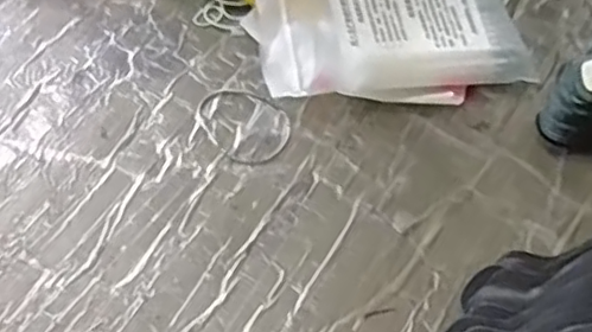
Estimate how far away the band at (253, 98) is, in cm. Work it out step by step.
Opposite edges: (196, 126), (292, 126)
Actual size ≈ 6.2 cm
Size in the image = 292 − 196 = 96 px
Focal length ≈ 730 px
Depth = focal length × actual size / size in the image = 730 × 6.2 / 96 = 47.1 cm
